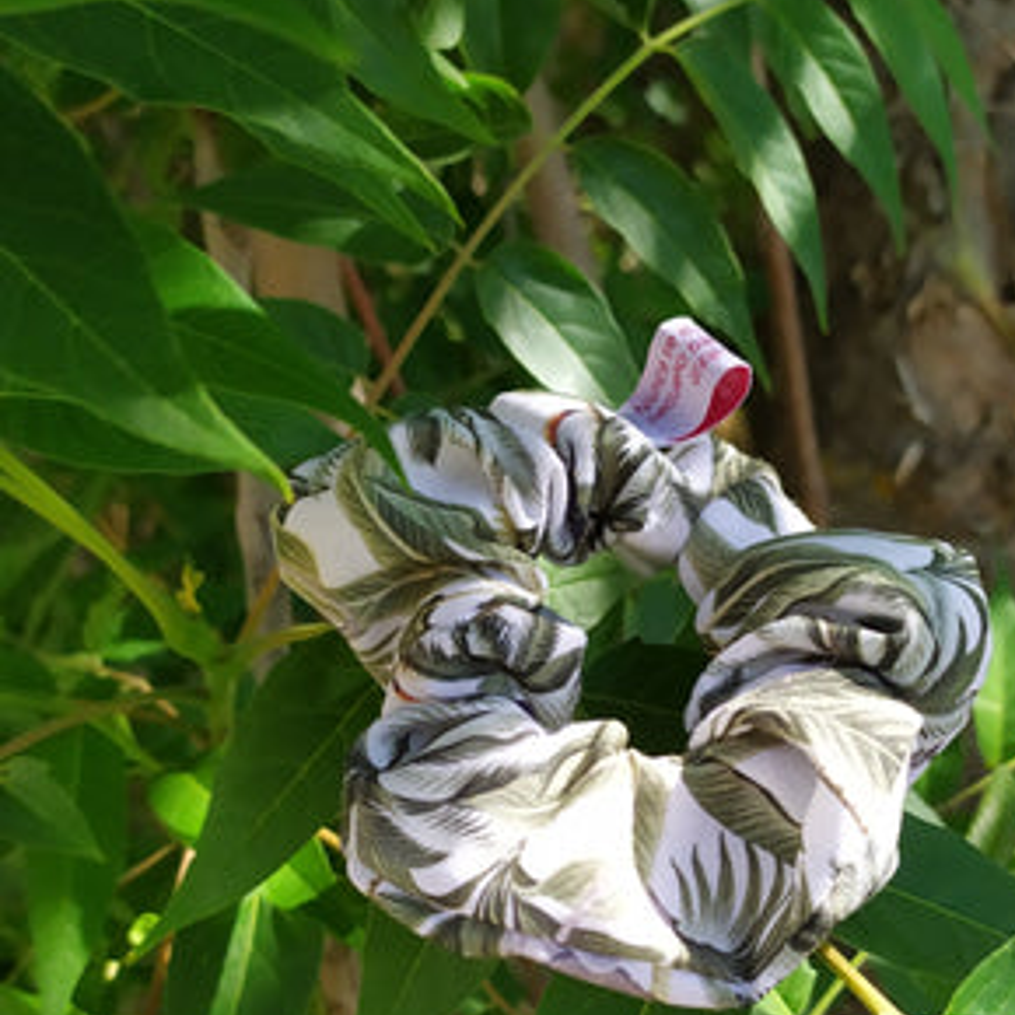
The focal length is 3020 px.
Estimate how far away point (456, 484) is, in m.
0.48
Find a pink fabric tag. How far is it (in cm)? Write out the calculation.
Location: (687, 383)
Opposite edges: (645, 432), (719, 341)
Span in pixels = √((719 - 645)² + (432 - 341)²) = 117 px
Real span ≈ 2.0 cm
Distance = focal length · real span / span in pixels = 3020 · 2.0 / 117 = 51.6 cm
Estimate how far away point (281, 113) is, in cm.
40.8
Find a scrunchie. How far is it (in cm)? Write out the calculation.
Location: (579, 789)
Opposite edges: (299, 481), (894, 852)
Span in pixels = √((894 - 299)² + (852 - 481)²) = 701 px
Real span ≈ 10.8 cm
Distance = focal length · real span / span in pixels = 3020 · 10.8 / 701 = 46.5 cm
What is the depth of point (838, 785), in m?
0.44
